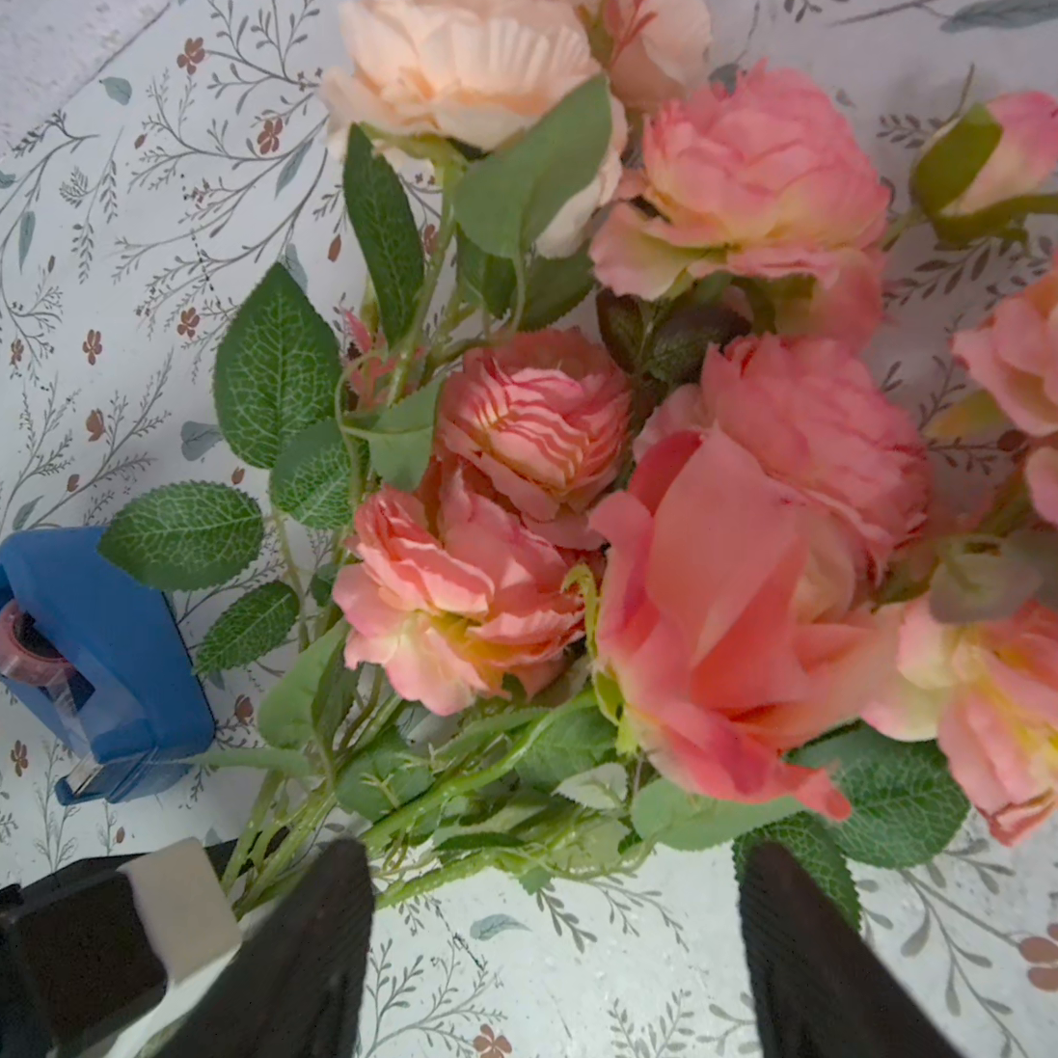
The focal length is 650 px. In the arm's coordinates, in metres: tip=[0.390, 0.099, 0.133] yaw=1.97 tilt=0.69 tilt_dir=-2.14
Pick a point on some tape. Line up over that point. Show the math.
Tape: pixel (99, 659)
Going straight down, the gripper lands at: (723, 722)
Offset right in the image: about -0.251 m
Offset up in the image: about 0.008 m
Image right, in the arm's axes = (cos(yaw), sin(yaw)) = (cos(1.97), sin(1.97)) = (-0.389, 0.921)
Image up, in the arm's axes = (-sin(yaw), cos(yaw)) = (-0.921, -0.389)
Move = offset right * image right + offset up * image up = -0.251 * (-0.389, 0.921) + 0.008 * (-0.921, -0.389) = (0.090, -0.234) m
New position = tip + move = (0.390, 0.099) + (0.090, -0.234) = (0.480, -0.135) m
Distance to move = sqrt(0.090^2 + (-0.234)^2) = 0.251 m
Lined up already (within 0.02 m)? 0.251 >= 0.02, so no
